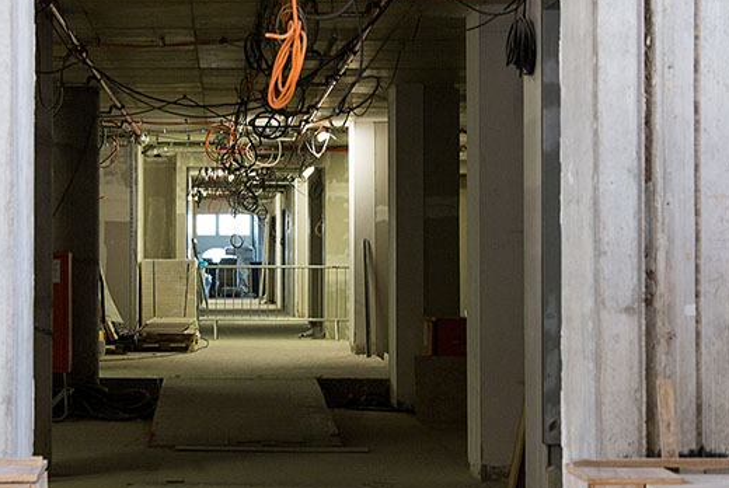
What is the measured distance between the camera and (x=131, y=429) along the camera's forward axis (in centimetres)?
916

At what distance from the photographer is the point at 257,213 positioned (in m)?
28.9

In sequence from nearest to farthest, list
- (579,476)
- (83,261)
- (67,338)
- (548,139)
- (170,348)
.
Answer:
(579,476) < (548,139) < (67,338) < (83,261) < (170,348)

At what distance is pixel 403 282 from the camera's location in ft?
34.4

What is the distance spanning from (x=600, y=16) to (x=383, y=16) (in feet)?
14.4

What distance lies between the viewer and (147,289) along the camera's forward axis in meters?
16.8

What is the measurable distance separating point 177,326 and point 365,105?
18.0 feet

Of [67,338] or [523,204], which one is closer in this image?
[523,204]

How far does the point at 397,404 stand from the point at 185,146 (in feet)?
25.6

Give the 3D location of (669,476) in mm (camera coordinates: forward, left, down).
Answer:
(3166, -912, 701)

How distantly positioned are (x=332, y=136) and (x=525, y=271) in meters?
7.38

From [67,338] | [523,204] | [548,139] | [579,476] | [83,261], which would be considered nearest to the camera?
[579,476]

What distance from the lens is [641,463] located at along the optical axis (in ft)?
10.8

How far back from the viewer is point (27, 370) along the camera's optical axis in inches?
131

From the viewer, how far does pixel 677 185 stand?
136 inches

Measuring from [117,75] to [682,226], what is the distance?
7754 mm

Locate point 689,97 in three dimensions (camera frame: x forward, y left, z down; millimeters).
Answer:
(3464, -1064, -485)

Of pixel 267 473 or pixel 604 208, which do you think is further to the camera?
pixel 267 473

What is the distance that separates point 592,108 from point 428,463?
4.94m

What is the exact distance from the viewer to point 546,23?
5713 mm

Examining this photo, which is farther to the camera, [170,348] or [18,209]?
[170,348]

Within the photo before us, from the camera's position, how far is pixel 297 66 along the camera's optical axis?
4.59 m

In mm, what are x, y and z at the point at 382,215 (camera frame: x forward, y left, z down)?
(12215, -199, -347)
